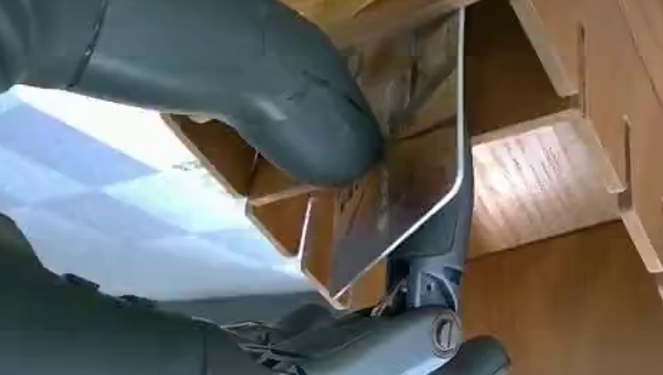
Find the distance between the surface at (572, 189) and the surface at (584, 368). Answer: 0.059 m
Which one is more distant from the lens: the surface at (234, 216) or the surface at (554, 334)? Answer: the surface at (234, 216)
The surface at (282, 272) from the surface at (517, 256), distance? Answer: 2.814 m
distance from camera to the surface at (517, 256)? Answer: 0.231 m
